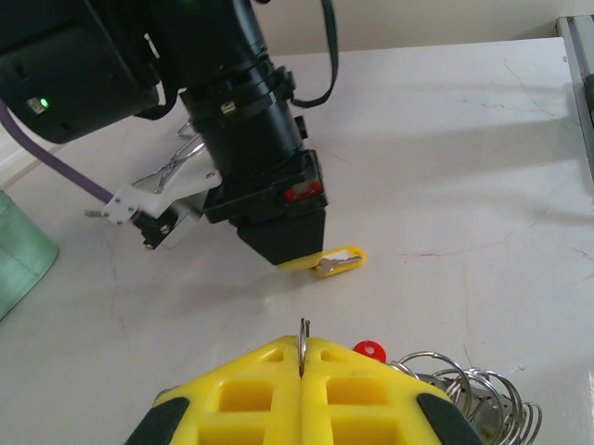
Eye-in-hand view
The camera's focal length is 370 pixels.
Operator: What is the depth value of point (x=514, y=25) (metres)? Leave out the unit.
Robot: 0.573
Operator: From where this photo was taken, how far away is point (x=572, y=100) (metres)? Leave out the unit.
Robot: 0.392
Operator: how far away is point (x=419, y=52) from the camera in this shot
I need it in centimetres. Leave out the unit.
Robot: 56.1
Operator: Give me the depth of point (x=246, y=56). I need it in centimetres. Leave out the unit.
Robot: 18.0
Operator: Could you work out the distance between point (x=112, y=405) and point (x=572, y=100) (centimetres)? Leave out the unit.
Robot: 51.8
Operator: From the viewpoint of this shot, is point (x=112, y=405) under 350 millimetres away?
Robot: Yes
